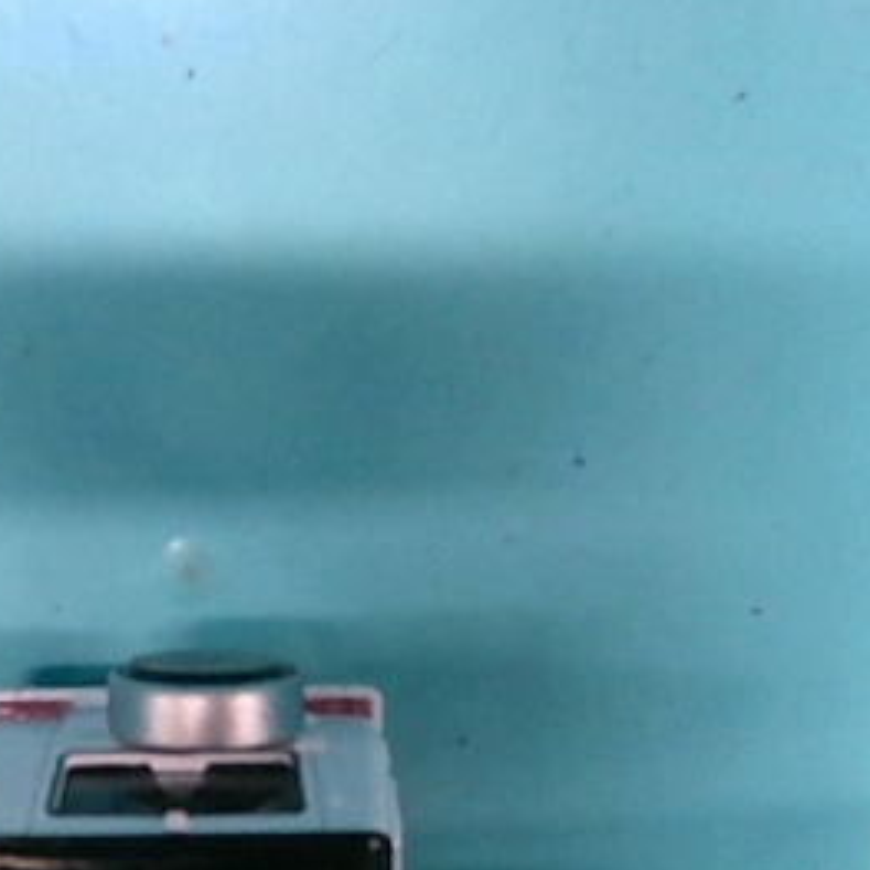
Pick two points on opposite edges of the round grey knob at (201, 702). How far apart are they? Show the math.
True span ≈ 2.1 cm
Edges: (107, 702), (302, 702)
Span in pixels = 302 - 107 = 195 px
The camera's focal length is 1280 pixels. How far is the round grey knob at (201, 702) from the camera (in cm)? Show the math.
Depth = focal length × true span / span in pixels = 1280 × 2.1 / 195 = 13.8 cm
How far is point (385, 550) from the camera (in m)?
0.17
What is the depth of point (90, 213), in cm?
15.2
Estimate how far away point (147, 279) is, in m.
0.15
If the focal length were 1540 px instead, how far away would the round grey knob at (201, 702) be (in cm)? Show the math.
Depth = focal length × true span / span in pixels = 1540 × 2.1 / 195 = 16.6 cm
